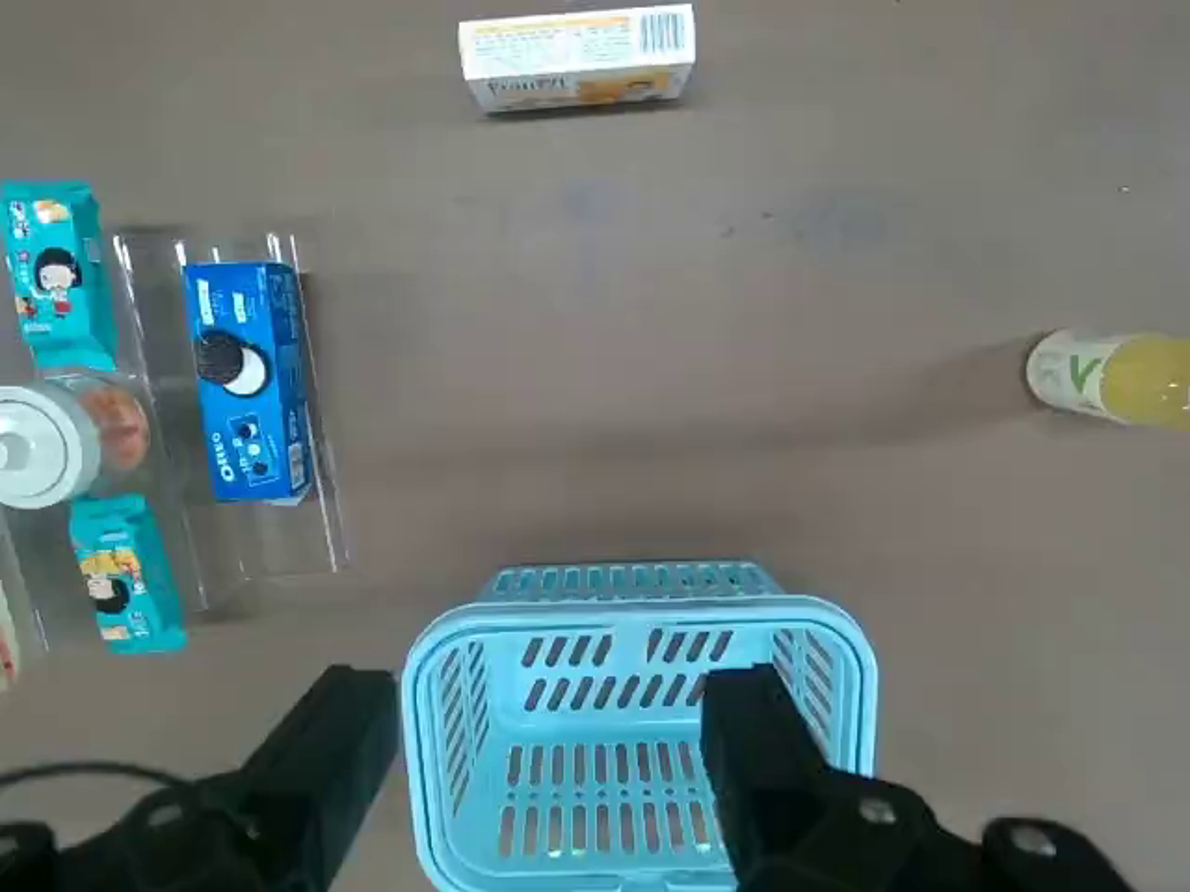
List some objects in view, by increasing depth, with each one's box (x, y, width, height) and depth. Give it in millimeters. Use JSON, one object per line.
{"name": "clear jar with white lid", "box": [0, 375, 151, 134], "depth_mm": 442}
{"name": "teal snack packet", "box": [2, 180, 115, 192], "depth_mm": 462}
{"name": "white cardboard box", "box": [459, 4, 236, 109], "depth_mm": 477}
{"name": "yellow drink bottle", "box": [1026, 329, 164, 102], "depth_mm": 492}
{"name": "teal snack packet", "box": [69, 494, 119, 160], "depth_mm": 504}
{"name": "blue cookie box", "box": [184, 262, 128, 242], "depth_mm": 534}
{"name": "clear plastic tray", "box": [0, 225, 348, 435], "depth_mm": 634}
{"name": "light blue plastic basket", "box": [402, 561, 476, 331], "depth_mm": 676}

